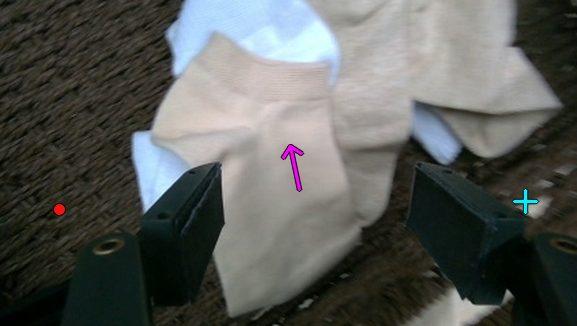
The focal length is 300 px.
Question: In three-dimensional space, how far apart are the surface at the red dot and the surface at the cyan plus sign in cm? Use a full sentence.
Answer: As the crow flies, the surface at the red dot to the surface at the cyan plus sign is 24.1 centimeters.

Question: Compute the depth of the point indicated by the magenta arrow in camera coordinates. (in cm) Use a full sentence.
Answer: The point indicated by the magenta arrow has a depth from the camera of 15.4 centimeters.

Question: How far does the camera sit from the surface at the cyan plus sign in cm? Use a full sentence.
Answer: The distance between the camera and the surface at the cyan plus sign comes out to 14.0 centimeters.

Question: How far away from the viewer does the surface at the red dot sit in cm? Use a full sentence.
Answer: Relative to the camera, the surface at the red dot sits at a depth of 16.2 centimeters.

